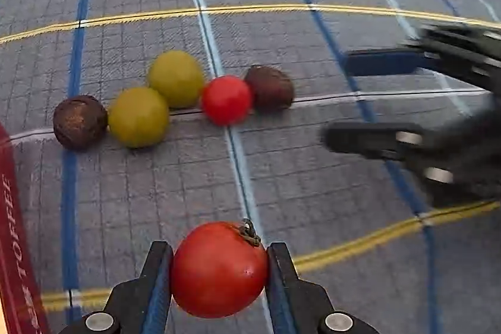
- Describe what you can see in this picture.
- A red tomato sits between two dark gripper fingers, with a row of small round red, olive-green and dark brown items beyond it on a checked cloth, another dark gripper at the right and part of a red package at the left edge.
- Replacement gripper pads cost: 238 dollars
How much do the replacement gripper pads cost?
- 238 dollars
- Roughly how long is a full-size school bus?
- About 12 metres, or 40 feet
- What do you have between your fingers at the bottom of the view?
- I have a red tomato with a bit of green stem between my fingers.
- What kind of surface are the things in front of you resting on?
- They are resting on a grey checked cloth with blue, yellow and white stripes.
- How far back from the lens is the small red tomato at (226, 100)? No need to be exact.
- Approx. 22 centimetres
